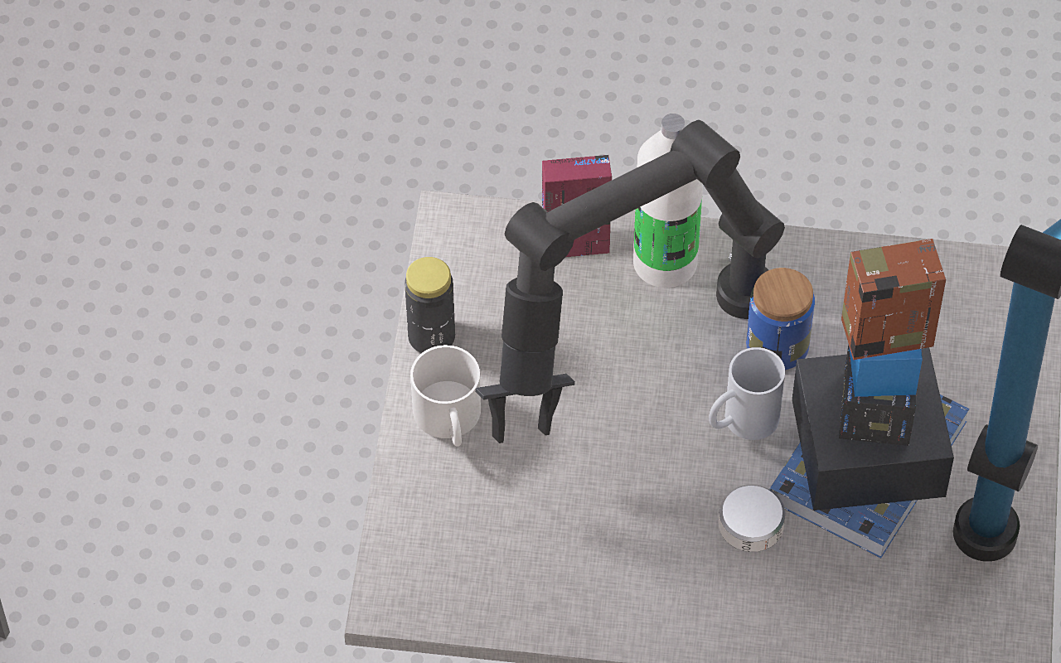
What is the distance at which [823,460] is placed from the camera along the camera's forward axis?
4.017 meters

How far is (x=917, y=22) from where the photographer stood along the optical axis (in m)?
5.728

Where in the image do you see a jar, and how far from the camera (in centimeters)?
(429, 304), 415.7 centimeters

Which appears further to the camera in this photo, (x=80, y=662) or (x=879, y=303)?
(x=80, y=662)

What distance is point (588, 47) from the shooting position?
18.696 ft

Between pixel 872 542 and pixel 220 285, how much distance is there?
1688 mm

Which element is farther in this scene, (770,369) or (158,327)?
(158,327)

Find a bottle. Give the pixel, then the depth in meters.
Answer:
(667, 220), 4.194 meters

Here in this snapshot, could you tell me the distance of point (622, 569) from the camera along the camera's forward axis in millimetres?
4080

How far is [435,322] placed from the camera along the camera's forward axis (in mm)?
4195

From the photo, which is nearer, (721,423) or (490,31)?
(721,423)

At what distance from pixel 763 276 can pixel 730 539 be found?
355mm

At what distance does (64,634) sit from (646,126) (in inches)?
54.43

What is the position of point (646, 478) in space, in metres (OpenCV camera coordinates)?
(0.151, 0.192, 4.156)

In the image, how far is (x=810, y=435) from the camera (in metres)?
4.051

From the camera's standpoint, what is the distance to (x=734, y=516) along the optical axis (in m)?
4.083

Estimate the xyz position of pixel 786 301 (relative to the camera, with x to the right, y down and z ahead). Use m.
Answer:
(0.334, -0.040, 4.152)

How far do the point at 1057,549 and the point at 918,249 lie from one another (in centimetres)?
144.1

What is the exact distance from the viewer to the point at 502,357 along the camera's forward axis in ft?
13.204
